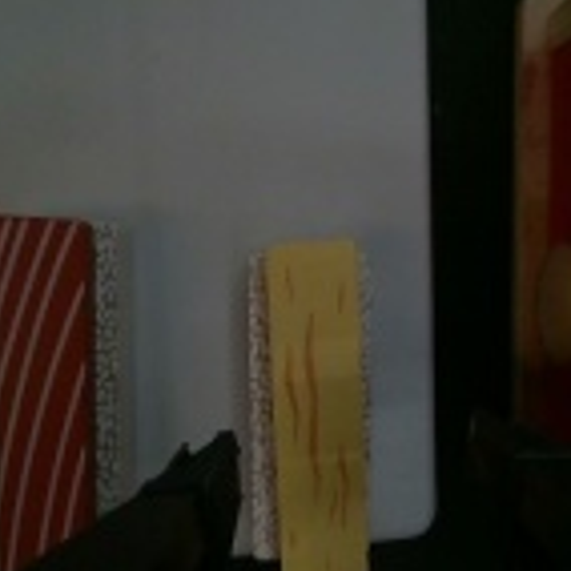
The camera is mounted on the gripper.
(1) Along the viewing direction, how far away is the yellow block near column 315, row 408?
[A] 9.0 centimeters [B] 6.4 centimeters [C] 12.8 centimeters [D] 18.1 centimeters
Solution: D
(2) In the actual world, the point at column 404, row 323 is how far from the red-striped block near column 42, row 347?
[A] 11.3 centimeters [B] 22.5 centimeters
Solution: A
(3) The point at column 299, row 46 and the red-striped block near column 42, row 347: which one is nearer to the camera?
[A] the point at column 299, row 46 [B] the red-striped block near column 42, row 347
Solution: B
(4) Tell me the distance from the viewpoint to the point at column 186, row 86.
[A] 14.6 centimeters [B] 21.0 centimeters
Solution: B
